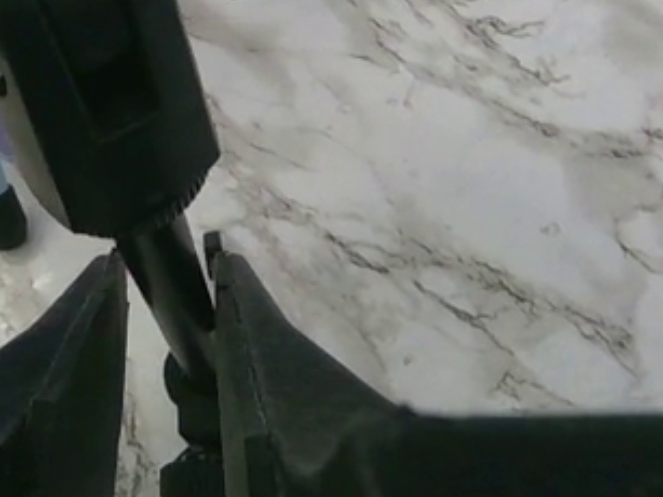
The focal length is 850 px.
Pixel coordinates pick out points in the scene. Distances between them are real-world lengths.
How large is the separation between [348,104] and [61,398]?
0.31 metres

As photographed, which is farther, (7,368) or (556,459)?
(7,368)

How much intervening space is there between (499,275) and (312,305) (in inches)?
3.09

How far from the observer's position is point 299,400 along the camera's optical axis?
86 millimetres

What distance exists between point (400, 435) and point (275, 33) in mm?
389

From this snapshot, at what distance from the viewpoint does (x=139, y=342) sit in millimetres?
349

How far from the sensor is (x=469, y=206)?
37.9cm

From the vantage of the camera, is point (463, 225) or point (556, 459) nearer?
point (556, 459)

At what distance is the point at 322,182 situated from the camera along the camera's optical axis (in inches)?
14.95

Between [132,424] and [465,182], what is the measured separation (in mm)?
175

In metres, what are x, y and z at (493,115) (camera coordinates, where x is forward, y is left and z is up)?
(0.396, -0.073, 0.061)

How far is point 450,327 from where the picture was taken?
358mm

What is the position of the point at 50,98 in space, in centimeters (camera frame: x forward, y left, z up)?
(8.7, 3.0, 1.6)

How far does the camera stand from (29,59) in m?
0.08

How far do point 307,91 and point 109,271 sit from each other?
0.899 ft

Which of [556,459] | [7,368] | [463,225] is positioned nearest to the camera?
[556,459]

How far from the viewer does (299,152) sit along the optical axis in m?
0.39

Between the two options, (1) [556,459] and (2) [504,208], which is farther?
(2) [504,208]

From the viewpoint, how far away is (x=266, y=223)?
1.219 ft

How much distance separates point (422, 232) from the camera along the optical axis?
1.225 feet

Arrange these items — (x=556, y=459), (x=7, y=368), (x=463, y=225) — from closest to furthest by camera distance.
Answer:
(x=556, y=459) < (x=7, y=368) < (x=463, y=225)

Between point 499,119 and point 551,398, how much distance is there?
0.12 m

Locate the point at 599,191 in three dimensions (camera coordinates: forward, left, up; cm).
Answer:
(38.4, -11.3, 2.6)
